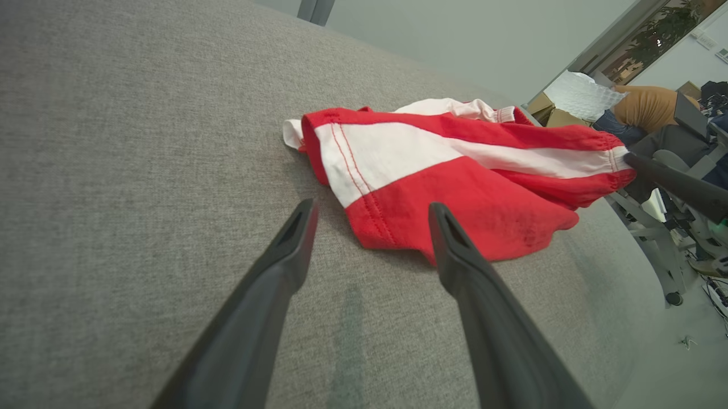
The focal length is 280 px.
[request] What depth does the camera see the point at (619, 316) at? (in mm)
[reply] 253
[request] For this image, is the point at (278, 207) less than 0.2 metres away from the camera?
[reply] yes
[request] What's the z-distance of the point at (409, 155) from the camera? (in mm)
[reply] 169
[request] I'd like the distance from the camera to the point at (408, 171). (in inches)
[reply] 6.4
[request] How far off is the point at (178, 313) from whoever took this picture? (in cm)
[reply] 9.7
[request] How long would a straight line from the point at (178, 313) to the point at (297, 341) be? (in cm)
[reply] 4.6
